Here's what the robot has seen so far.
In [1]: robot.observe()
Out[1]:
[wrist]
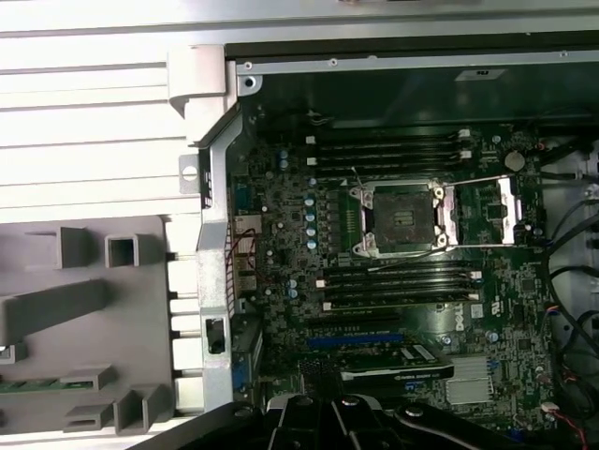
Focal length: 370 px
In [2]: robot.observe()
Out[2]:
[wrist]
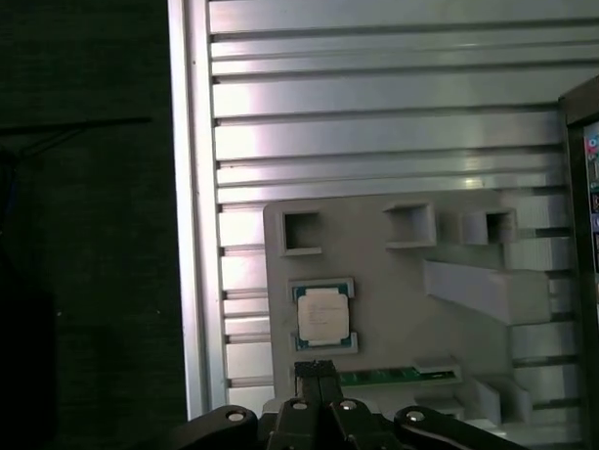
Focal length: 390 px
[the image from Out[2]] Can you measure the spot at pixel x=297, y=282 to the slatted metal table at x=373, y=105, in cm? Approximately 17.8 centimetres.
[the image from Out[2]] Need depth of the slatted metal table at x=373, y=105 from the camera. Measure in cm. Approximately 36.4 centimetres.
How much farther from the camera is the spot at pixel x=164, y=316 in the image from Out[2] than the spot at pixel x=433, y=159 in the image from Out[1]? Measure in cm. 80.3 centimetres.
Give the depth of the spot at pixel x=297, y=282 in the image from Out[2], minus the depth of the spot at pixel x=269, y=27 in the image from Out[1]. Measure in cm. -5.2 centimetres.
